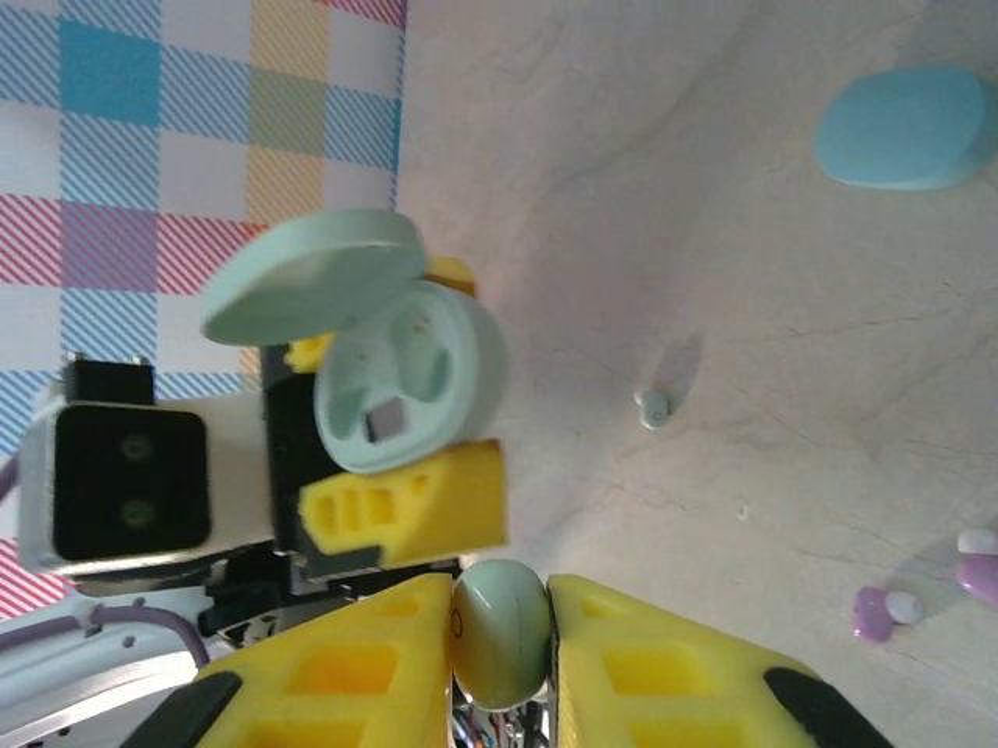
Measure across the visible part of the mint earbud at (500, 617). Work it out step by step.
Real size ≈ 2.0 cm
Opposite edges: (500, 560), (500, 711)
Size in pixels = 711 - 560 = 151 px
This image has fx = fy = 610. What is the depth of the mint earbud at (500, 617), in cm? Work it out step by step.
Distance from the camera = focal length × real size / size in pixels = 610 × 2.0 / 151 = 8.1 cm
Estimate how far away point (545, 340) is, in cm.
45.7
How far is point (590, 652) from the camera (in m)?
0.067
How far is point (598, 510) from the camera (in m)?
0.403
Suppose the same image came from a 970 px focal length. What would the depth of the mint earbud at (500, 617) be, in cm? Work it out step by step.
Distance from the camera = focal length × real size / size in pixels = 970 × 2.0 / 151 = 12.8 cm
